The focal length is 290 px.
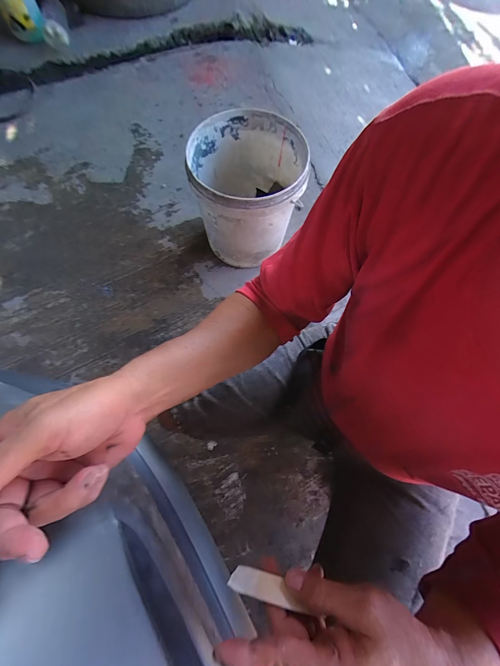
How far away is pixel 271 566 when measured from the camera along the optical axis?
699 mm

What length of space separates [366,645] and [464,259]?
286 millimetres

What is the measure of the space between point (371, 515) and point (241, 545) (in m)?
0.41

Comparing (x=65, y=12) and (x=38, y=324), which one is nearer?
(x=38, y=324)

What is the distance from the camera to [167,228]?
98.2 centimetres

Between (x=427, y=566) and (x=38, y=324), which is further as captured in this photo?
(x=38, y=324)

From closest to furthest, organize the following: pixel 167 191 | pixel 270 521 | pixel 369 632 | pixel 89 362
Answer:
pixel 369 632 → pixel 270 521 → pixel 89 362 → pixel 167 191

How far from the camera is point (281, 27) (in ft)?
5.26

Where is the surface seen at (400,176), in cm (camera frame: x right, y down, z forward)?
(10.8, -11.2, 20.7)

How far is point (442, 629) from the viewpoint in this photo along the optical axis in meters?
0.24

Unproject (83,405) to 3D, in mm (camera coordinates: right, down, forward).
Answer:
(-120, 52, 208)

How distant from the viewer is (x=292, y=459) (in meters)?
0.77

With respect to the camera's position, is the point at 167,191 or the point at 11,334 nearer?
the point at 11,334

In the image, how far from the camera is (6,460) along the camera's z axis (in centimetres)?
17.7

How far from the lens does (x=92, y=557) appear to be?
24.0cm

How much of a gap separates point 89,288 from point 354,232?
87.9 cm

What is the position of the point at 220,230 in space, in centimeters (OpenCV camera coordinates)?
(-7.8, -27.5, 78.0)

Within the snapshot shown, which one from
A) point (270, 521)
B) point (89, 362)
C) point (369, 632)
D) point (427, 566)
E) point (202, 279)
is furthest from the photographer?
point (202, 279)

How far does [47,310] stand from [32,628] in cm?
86.9

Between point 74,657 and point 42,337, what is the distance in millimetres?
839

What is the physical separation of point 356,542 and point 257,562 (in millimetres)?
377

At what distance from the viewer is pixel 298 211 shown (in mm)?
1015

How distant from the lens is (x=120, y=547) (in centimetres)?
26.0
